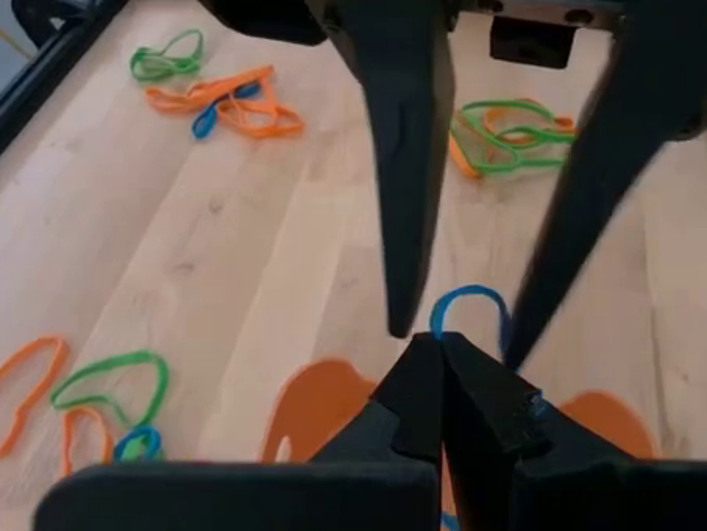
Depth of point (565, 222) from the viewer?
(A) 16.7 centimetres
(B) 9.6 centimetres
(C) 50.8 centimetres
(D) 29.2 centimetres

(B) 9.6 centimetres

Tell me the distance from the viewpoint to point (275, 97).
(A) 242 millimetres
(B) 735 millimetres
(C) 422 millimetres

(C) 422 millimetres

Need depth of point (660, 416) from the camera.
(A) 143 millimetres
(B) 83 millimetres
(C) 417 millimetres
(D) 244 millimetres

(D) 244 millimetres

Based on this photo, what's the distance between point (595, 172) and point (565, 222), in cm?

1.1 centimetres

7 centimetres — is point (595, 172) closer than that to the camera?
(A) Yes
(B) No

(B) No

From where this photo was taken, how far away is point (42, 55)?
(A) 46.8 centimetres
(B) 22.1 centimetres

(A) 46.8 centimetres

